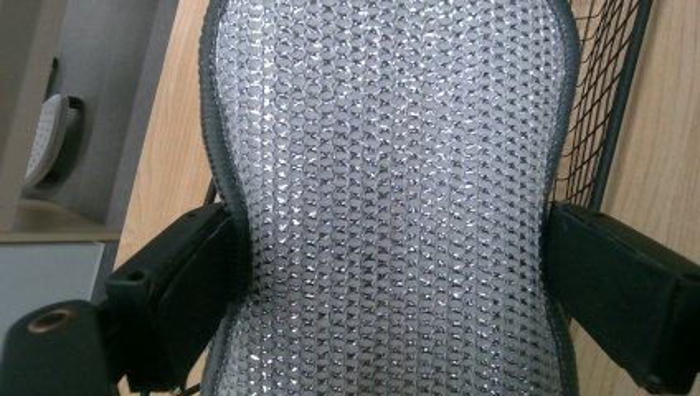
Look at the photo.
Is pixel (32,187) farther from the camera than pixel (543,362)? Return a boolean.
true

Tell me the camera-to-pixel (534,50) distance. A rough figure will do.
8 cm

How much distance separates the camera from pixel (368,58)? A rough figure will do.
8 cm

